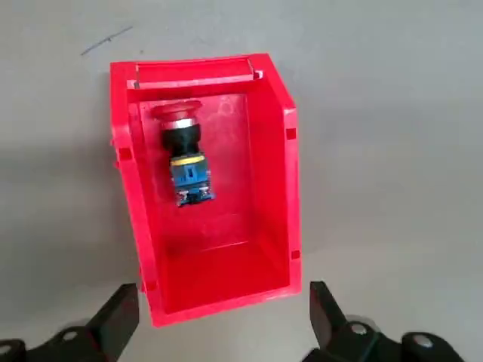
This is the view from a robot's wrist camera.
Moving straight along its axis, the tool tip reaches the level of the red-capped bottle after 3 inches.
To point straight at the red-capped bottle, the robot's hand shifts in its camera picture up.
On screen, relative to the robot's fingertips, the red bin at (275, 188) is higher.
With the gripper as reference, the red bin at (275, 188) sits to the right.
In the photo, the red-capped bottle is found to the left of the gripper.
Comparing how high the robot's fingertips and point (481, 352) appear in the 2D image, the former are higher.
